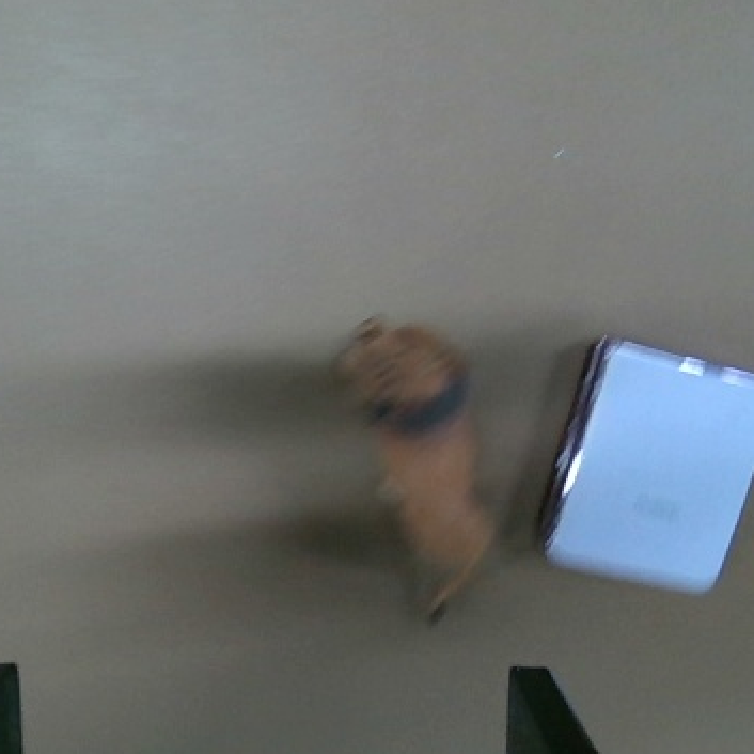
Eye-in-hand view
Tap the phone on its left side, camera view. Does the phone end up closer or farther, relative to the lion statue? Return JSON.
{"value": "farther"}
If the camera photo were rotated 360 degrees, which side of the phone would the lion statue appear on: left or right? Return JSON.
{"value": "left"}
